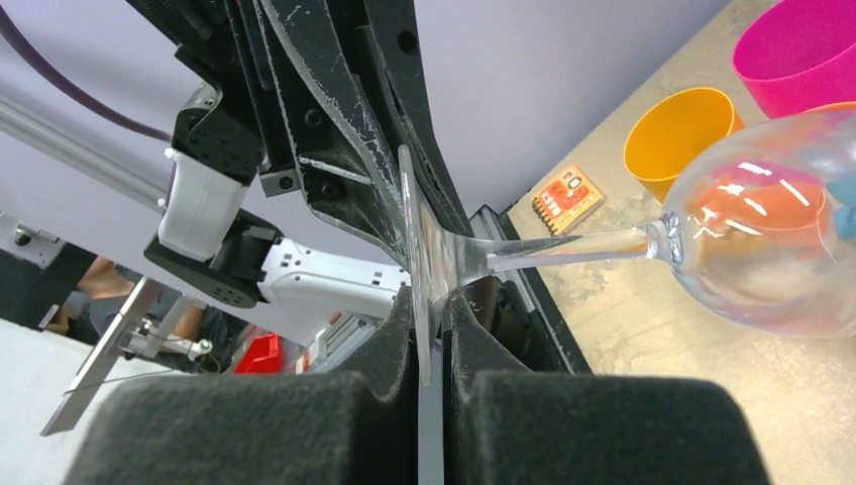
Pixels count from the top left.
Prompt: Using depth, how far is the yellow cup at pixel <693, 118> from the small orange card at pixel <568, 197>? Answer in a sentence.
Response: It comes to 10.6 in.

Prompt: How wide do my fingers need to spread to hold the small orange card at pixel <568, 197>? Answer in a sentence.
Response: It measures about 3.3 in.

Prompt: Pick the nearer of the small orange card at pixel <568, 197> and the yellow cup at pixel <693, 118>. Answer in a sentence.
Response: The yellow cup is the nearer one.

